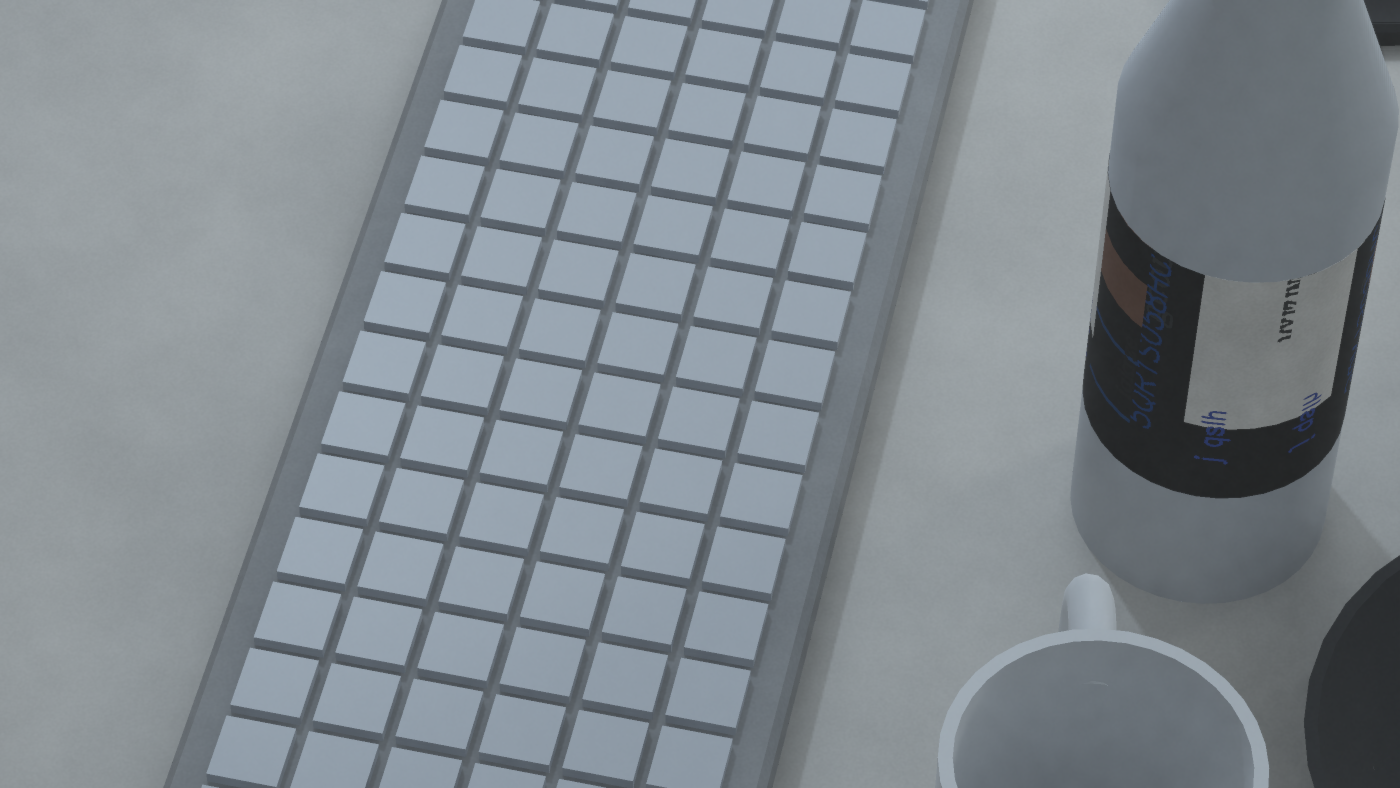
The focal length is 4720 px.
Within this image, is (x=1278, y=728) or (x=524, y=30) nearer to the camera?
(x=1278, y=728)

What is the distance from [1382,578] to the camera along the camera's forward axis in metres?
1.059

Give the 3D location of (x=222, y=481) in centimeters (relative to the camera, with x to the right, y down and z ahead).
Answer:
(-11.2, 2.1, 111.2)

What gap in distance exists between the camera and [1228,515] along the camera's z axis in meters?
1.066

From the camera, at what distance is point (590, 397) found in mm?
1107

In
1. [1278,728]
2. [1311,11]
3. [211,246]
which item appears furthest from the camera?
[211,246]

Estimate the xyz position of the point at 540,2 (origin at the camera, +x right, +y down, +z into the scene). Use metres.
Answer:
(-0.040, -0.099, 1.191)

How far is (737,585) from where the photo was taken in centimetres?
107.3

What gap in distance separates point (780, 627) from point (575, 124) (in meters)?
0.158

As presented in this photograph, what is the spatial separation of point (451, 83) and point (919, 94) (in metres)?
0.116

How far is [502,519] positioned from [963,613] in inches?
4.27

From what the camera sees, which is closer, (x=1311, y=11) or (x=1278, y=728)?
(x=1311, y=11)

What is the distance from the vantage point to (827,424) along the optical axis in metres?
1.107

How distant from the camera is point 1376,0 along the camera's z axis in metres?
1.202

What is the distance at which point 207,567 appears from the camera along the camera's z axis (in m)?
1.096

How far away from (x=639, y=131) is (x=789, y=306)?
6.8cm

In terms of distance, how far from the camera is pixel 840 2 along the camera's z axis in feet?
3.898

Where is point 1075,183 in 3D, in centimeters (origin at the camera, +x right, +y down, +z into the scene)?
(9.3, -5.2, 117.3)

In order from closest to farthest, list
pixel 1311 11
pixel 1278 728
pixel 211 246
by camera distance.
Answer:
pixel 1311 11, pixel 1278 728, pixel 211 246

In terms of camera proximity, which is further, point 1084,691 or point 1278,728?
point 1278,728

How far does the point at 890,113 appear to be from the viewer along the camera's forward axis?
45.93 inches

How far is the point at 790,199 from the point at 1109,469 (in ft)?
0.396

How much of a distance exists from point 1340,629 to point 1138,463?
0.058 meters
